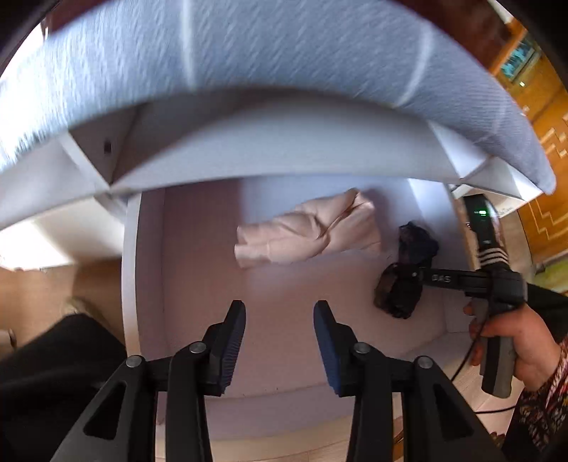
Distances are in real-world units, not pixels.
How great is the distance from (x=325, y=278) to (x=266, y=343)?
0.373ft

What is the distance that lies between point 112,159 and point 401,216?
1.414 feet

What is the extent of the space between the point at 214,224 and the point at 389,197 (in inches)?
11.41

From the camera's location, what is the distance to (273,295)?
268 millimetres

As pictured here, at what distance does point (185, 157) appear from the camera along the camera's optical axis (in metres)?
0.196

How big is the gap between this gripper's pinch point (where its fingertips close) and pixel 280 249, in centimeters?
12.1

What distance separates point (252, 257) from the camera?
25.5 centimetres

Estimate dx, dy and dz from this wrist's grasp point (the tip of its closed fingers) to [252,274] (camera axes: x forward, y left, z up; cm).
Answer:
(14.0, 3.4, 0.1)

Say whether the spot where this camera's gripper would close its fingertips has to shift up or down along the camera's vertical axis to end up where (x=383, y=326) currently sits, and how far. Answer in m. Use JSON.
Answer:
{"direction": "down", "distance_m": 0.082}

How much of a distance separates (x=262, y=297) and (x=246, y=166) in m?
0.154

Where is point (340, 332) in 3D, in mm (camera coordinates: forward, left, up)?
(94, -28, -40)

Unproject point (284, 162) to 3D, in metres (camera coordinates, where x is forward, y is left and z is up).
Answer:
(0.207, -0.004, 0.084)

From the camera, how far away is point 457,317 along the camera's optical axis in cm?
27.3

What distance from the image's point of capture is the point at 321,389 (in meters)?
0.222

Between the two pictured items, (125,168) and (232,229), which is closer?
(125,168)

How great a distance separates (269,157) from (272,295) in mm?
162

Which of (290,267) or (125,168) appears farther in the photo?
(290,267)

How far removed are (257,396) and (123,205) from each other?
0.911 ft

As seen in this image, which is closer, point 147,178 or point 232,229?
point 147,178

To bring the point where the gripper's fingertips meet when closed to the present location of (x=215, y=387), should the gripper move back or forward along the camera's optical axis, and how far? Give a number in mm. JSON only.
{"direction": "back", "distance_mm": 68}

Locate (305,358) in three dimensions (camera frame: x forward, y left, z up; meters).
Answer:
(0.249, -0.032, -0.139)

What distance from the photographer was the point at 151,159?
19.1 cm

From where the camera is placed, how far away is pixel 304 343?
25.4 centimetres

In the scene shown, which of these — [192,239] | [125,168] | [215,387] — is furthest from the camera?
[192,239]

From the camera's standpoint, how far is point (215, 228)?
28.0cm

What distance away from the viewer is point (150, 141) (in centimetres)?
19.6

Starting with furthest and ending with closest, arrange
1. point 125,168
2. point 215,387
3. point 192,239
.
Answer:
point 192,239 → point 125,168 → point 215,387
